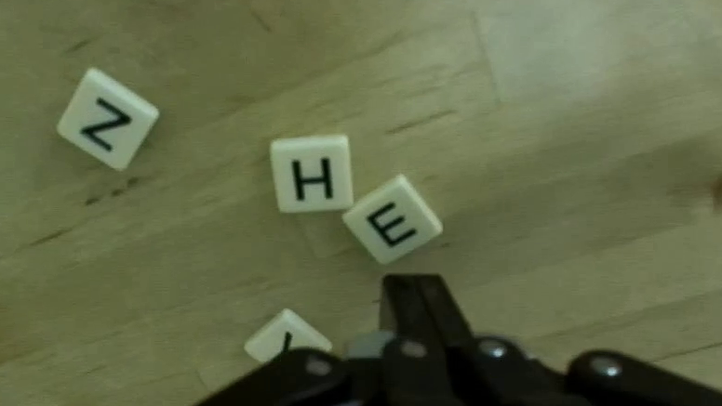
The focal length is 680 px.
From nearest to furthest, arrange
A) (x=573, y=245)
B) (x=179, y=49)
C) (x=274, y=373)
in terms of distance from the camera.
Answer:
(x=274, y=373), (x=179, y=49), (x=573, y=245)

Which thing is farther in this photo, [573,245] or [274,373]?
[573,245]

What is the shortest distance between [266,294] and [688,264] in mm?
110

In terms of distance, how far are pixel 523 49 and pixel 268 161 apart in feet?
0.208

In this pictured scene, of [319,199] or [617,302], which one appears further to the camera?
[617,302]

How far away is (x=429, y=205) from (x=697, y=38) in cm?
6.7

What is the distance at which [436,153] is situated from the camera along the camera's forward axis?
169 millimetres

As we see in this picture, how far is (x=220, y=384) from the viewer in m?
0.206

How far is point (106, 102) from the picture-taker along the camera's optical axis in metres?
0.156

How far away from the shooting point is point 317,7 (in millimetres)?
151

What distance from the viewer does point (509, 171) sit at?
171 millimetres

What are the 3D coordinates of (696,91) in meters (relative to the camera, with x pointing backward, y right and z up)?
(-0.162, 0.073, 0.024)

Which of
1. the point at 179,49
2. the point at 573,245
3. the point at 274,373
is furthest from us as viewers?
the point at 573,245

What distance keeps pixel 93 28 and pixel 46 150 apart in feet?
0.116

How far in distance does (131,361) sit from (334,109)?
0.103m

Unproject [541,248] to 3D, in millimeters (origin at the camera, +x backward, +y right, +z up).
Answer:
(-182, 46, -12)

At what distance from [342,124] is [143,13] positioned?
0.052m

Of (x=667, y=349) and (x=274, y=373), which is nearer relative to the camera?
(x=274, y=373)

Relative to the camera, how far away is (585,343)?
198mm

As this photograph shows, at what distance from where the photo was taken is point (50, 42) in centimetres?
15.3

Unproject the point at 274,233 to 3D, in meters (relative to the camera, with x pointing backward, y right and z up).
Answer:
(-0.179, -0.023, -0.008)

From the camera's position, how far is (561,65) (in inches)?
6.26

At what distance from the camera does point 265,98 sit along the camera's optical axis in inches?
6.34
